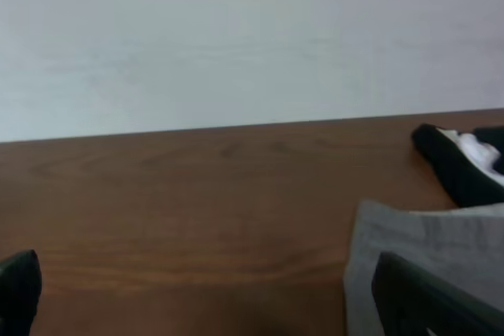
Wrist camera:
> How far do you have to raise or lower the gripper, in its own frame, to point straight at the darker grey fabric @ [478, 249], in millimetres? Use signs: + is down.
175
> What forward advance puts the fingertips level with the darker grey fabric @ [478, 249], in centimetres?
22.1
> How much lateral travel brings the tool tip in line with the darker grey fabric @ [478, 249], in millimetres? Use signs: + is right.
297
